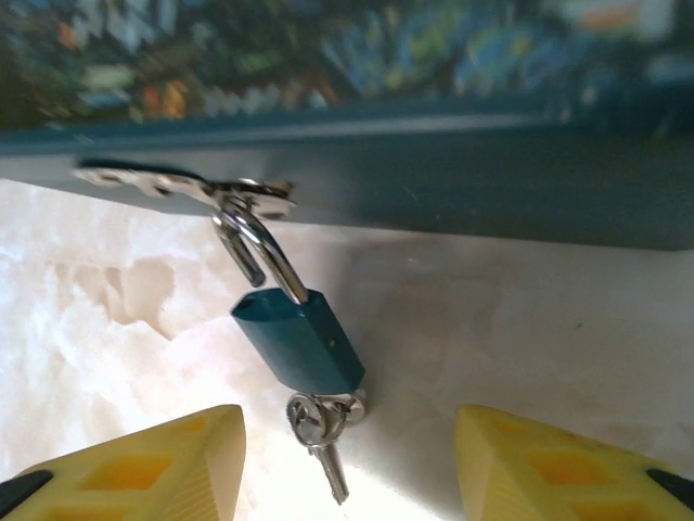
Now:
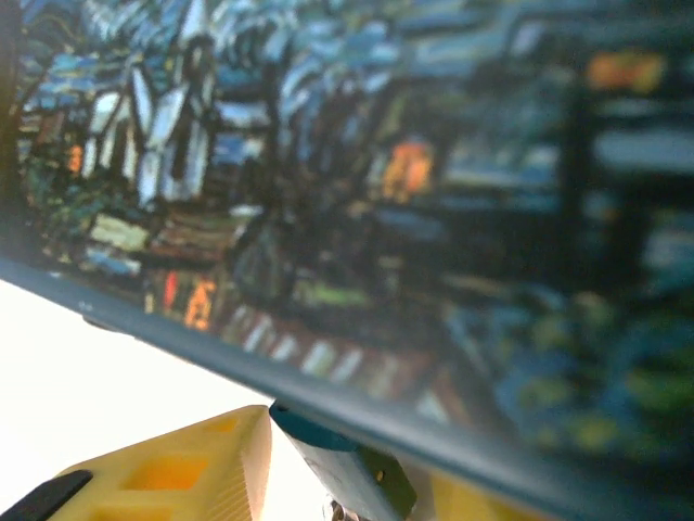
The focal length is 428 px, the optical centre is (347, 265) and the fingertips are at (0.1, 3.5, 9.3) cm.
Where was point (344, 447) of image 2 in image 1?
[292, 313]
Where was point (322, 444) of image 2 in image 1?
[275, 318]
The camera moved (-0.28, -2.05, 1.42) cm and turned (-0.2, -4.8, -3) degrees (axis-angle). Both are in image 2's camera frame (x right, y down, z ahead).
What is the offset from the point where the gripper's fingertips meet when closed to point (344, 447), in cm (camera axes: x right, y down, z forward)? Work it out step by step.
Match in image 1: (292, 313)
Lens distortion: small
Corrected for the turn = (292, 313) rotated by (0.2, 4.8, 3) degrees = (326, 309)
Disparity in y = 309 − 447 = -138 px
Pixels from centre = 309 − 265 = 44 px
Depth = (focal length × move down − pixels from centre × move ahead) ÷ disparity = (428 × (-2.05) − 44 × 1.42) ÷ (-138) = (-877.4 − 62.48) ÷ (-138) = -939.88 ÷ (-138) = 6.8 cm
Right of the camera = (x − centre x) × depth ÷ focal length = (344 − 347) × 6.8 ÷ 428 = 0.0 cm
Down from the camera = (y − centre y) × depth ÷ focal length = (447 − 265) × 6.8 ÷ 428 = 2.9 cm
From the fingertips = (right, down, depth) − fingertips = (0.0, 2.9, 6.8) − (0.1, 3.5, 9.3) = (-0.1, -0.6, -2.5) cm
Between the fingers? maybe
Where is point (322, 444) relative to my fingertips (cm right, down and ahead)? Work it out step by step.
Match in image 1: (275, 318)
Lens distortion: small
Corrected for the turn = (275, 318) rotated by (0.2, 4.8, 3) degrees = (309, 313)
Disparity in y = 313 − 444 = -131 px
Pixels from centre = 313 − 265 = 48 px
Depth = (focal length × move down − pixels from centre × move ahead) ÷ disparity = (428 × (-2.05) − 48 × 1.42) ÷ (-131) = (-877.4 − 68.16) ÷ (-131) = -945.56 ÷ (-131) = 7.2 cm
Right of the camera = (x − centre x) × depth ÷ focal length = (322 − 347) × 7.2 ÷ 428 = -0.4 cm
Down from the camera = (y − centre y) × depth ÷ focal length = (444 − 265) × 7.2 ÷ 428 = 3.0 cm
From the fingertips = (right, down, depth) − fingertips = (-0.4, 3.0, 7.2) − (0.1, 3.5, 9.3) = (-0.5, -0.5, -2.1) cm
Between the fingers? maybe
